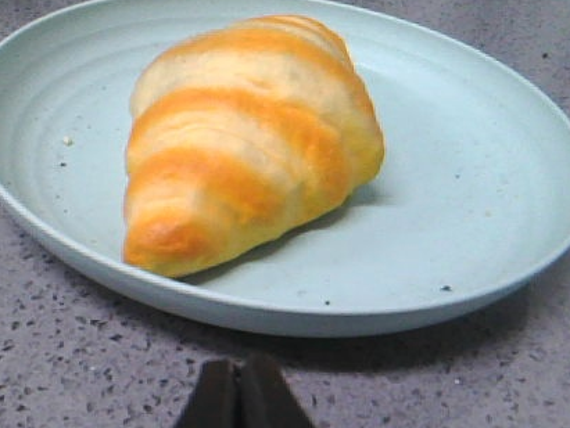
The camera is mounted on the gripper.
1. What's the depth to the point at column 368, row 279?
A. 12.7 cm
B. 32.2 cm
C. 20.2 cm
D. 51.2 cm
C. 20.2 cm
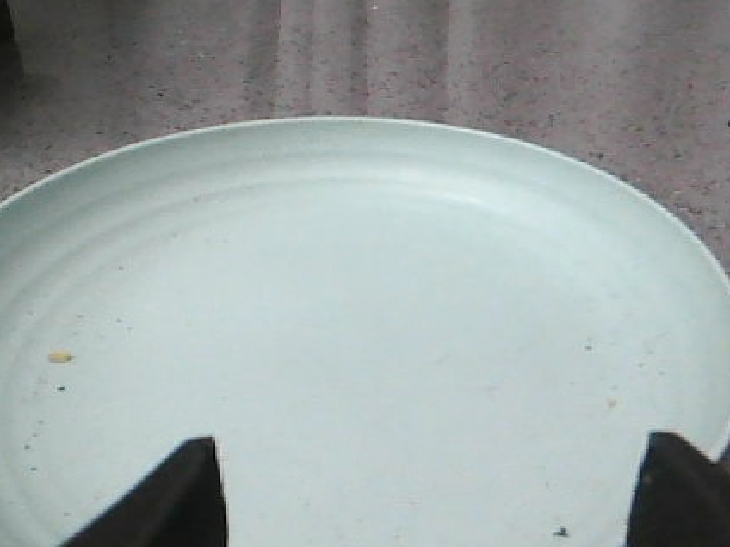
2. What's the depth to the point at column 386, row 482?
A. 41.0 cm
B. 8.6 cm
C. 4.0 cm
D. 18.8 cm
D. 18.8 cm
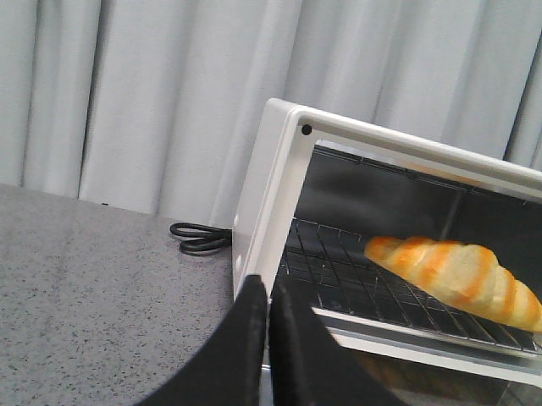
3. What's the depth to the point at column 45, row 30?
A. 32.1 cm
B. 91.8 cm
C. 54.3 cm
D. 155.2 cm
C. 54.3 cm
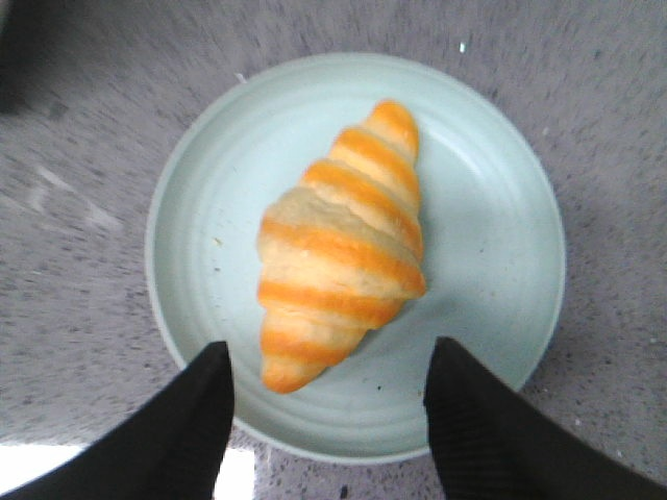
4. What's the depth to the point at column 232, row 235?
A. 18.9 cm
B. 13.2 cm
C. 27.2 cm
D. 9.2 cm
C. 27.2 cm
